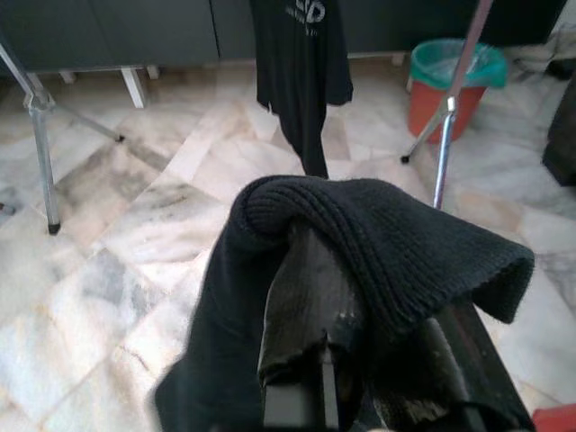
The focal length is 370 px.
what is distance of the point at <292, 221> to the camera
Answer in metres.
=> 0.077
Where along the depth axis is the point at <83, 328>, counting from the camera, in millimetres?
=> 856
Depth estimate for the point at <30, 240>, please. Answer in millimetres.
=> 1028
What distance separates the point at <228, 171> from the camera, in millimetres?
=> 1186
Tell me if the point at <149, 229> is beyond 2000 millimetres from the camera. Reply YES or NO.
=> NO
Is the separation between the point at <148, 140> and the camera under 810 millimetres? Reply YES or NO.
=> NO
